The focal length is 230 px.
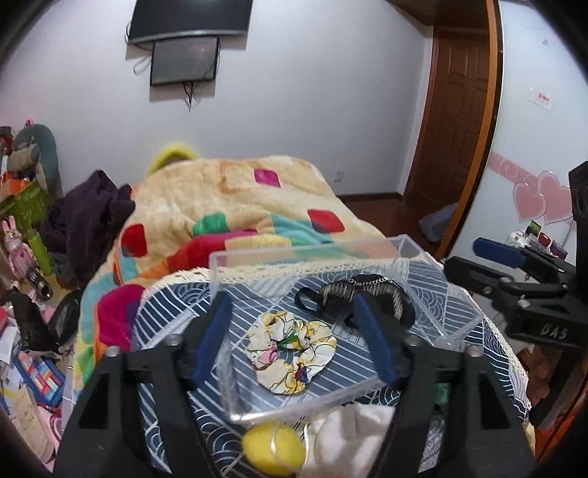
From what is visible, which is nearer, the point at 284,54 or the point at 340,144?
the point at 284,54

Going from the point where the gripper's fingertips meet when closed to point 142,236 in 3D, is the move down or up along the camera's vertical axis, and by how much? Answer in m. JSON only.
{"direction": "up", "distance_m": 0.039}

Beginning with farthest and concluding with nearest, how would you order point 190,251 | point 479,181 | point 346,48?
point 346,48 → point 479,181 → point 190,251

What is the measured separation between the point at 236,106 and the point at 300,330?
140.4 centimetres

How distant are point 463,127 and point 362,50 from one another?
1057 mm

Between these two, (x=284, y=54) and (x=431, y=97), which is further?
(x=431, y=97)

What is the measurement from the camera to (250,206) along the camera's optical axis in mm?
571

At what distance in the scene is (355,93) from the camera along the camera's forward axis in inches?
57.23

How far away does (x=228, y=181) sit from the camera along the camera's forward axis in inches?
25.70

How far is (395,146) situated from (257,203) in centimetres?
190.1

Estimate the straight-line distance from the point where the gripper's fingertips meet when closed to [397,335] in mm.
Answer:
67

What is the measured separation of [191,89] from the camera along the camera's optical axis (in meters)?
1.024

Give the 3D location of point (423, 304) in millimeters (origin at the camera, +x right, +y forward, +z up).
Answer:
(172, 256, -88)

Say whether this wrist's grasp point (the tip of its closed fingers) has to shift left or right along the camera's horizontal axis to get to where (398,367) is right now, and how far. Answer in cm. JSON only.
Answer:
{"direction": "right", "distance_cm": 3.7}

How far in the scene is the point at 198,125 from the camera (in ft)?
3.873

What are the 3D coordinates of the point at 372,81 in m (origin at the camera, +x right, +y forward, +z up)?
(0.631, 1.429, 1.267)

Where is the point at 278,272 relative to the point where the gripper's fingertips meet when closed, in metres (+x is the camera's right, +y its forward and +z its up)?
(-0.020, 0.156, -0.009)

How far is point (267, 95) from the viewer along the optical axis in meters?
1.243

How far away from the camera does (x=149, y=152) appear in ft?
3.691

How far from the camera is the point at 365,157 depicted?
185.2 cm

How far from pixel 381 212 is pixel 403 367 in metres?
2.069

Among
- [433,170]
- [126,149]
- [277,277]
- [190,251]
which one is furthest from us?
[433,170]

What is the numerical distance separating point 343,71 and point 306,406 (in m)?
1.829

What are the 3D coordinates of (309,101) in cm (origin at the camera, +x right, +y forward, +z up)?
(11.1, 137.2, 95.2)

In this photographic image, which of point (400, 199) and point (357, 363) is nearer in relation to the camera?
point (357, 363)

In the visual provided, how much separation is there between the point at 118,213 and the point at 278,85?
1245mm

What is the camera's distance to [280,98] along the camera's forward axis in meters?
1.290
